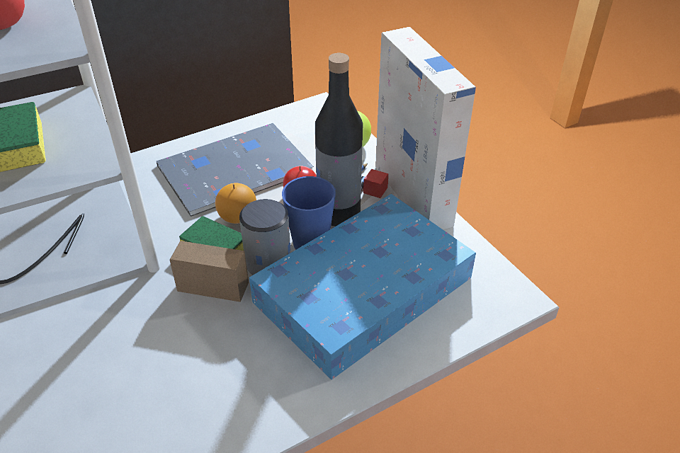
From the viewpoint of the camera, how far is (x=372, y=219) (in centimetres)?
109.2

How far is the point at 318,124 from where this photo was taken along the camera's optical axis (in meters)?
1.05

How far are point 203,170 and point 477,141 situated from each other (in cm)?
156.4

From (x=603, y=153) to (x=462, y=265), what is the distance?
5.719 ft

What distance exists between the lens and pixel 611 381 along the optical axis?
5.907 ft

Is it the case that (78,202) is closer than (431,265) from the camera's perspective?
No

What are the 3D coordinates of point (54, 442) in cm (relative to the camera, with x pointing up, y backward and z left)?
(-27.7, -86.6, 36.6)

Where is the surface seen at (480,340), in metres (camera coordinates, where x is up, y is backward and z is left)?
(-0.166, -0.987, -0.205)

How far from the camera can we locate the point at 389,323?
0.97m

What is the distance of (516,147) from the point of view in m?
2.57

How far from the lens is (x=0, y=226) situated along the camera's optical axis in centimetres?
114.9

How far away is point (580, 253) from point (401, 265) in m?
1.32

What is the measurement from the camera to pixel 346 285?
98.7 cm

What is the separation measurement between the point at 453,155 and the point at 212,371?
1.590 ft

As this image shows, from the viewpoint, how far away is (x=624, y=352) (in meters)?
1.87

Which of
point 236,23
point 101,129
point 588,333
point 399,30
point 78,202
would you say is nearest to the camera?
point 101,129

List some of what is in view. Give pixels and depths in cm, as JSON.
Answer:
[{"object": "cup", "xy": [308, 199], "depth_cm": 111.5}]

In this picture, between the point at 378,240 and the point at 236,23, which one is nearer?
the point at 378,240
